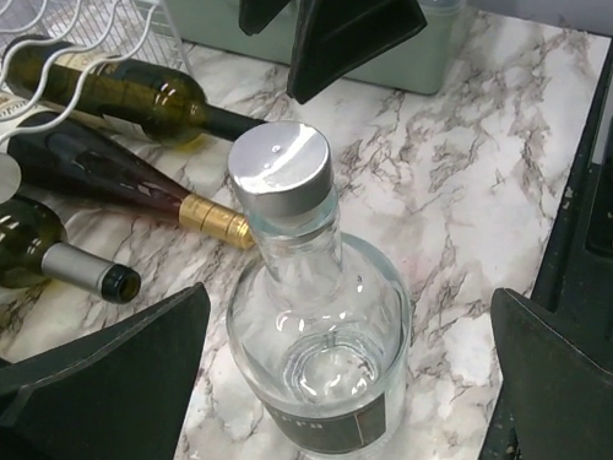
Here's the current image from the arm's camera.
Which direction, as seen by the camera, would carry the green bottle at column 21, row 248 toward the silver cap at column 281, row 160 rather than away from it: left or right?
right
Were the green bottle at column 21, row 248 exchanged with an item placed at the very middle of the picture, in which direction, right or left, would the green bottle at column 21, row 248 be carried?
right
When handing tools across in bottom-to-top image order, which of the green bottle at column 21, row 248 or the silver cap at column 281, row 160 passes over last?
the silver cap
